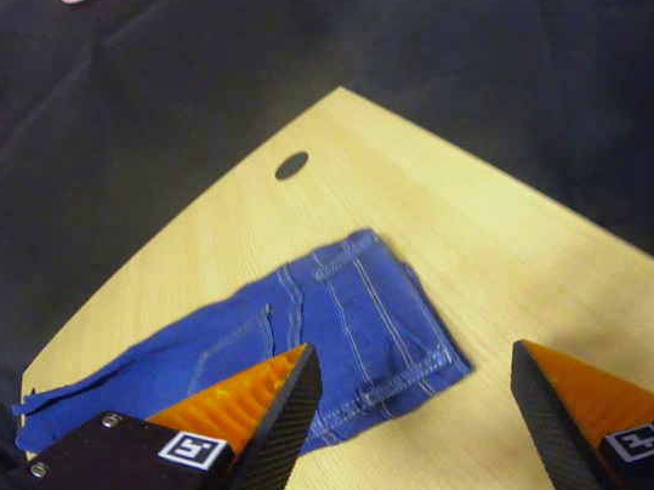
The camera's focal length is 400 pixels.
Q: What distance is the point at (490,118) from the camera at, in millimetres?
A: Approx. 528 millimeters.
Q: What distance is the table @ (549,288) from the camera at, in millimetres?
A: Approx. 211 millimeters.
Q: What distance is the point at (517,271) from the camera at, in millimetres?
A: Approx. 232 millimeters.
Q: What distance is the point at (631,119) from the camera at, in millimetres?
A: Approx. 378 millimeters.
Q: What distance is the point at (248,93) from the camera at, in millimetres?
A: Approx. 513 millimeters.
